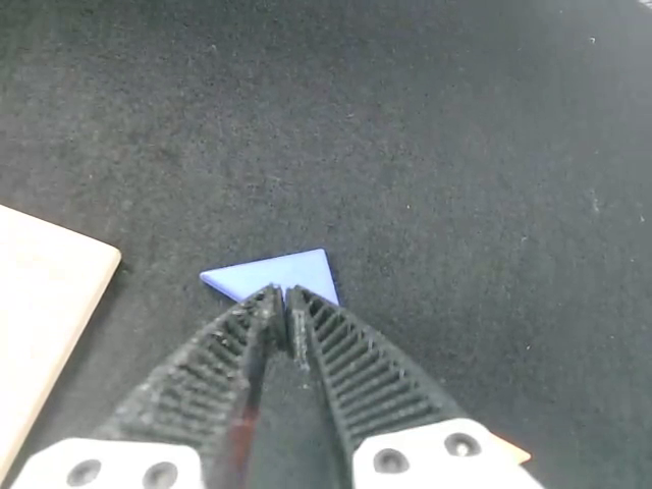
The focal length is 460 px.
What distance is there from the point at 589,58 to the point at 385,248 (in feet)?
0.58

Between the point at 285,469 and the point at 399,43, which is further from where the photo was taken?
the point at 399,43

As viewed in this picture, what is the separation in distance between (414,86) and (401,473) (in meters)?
0.20

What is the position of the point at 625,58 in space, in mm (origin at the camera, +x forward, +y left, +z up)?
(271, -178, 105)

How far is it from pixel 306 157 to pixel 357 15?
0.293 ft

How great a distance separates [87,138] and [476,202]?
170mm

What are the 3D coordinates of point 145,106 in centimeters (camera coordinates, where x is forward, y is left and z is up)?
(19.7, 7.4, 5.5)

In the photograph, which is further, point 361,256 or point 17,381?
point 361,256

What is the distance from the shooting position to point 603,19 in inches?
10.97

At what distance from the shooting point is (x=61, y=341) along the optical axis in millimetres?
154

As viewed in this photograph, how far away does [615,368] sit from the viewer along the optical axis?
0.20 m

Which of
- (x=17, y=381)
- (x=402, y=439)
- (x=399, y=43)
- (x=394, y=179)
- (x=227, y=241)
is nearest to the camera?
(x=402, y=439)

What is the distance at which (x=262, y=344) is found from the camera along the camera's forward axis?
0.11 meters

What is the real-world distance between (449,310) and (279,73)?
0.431ft

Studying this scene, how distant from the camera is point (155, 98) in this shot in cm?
19.9

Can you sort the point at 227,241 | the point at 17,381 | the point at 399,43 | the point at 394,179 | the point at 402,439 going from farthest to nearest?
1. the point at 399,43
2. the point at 394,179
3. the point at 227,241
4. the point at 17,381
5. the point at 402,439

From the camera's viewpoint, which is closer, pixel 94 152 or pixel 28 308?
pixel 28 308

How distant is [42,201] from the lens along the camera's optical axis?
0.17 m

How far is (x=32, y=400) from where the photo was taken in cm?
14.7

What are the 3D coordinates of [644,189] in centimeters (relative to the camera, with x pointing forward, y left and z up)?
(23.9, -16.7, 2.4)

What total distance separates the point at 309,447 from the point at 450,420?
9.4 centimetres

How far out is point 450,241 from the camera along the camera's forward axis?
0.20m

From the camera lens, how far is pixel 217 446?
0.08 metres
